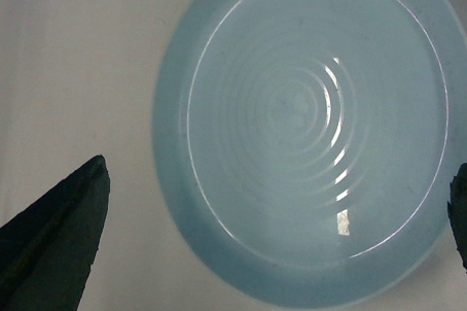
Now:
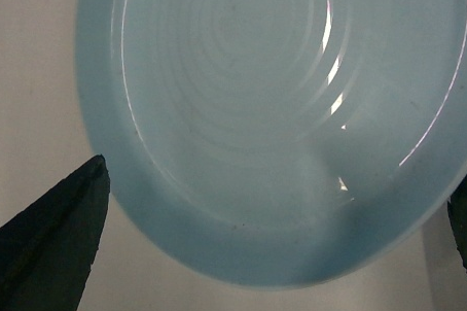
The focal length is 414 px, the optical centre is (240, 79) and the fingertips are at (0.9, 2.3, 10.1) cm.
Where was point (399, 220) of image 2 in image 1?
[397, 268]
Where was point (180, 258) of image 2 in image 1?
[236, 286]
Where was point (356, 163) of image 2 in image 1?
[367, 226]
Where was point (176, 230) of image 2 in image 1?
[230, 264]
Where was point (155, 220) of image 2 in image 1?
[213, 255]
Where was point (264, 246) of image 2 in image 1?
[300, 280]
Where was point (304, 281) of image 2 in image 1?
[331, 306]
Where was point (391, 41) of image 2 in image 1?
[397, 146]
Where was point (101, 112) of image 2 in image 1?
[170, 165]
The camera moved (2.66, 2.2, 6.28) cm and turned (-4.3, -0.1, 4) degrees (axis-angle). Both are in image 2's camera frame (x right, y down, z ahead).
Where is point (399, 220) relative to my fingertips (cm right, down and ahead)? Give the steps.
Match in image 1: (397, 268)
Lens distortion: small
Corrected for the turn = (397, 268) rotated by (4.3, 0.1, -4) degrees = (405, 221)
Shift in x = 405 - 399 = 6 px, too small to triangulate
Depth ~ 10.7 cm
Right of the camera = (x - centre x) * depth / focal length = (399 - 240) * 10.7 / 414 = 4.1 cm
Down from the camera = (y - centre y) * depth / focal length = (220 - 79) * 10.7 / 414 = 3.6 cm
Offset = (right, down, depth) - fingertips = (4.1, 3.6, 10.7) - (0.9, 2.3, 10.1) = (3.2, 1.3, 0.6) cm
Between the fingers? maybe
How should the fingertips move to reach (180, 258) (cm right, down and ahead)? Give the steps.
Match in image 1: (236, 286)
Lens distortion: small
Corrected for the turn = (236, 286) rotated by (4.3, 0.1, -4) degrees = (250, 248)
Shift in x = 250 - 180 = 70 px
Pixels from centre = 250 - 240 = 10 px
Depth = (focal length * move right - pixels from centre * move ahead) / shift = (414 * 2.66 - 10 * 6.28) / 70 = (1101.24 - 62.8) / 70 = 1038.44 / 70 = 14.8 cm
Right of the camera = (x - centre x) * depth / focal length = (180 - 240) * 14.8 / 414 = -2.1 cm
Down from the camera = (y - centre y) * depth / focal length = (258 - 79) * 14.8 / 414 = 6.4 cm
Offset = (right, down, depth) - fingertips = (-2.1, 6.4, 14.8) - (0.9, 2.3, 10.1) = (-3.0, 4.1, 4.7) cm
Between the fingers? no
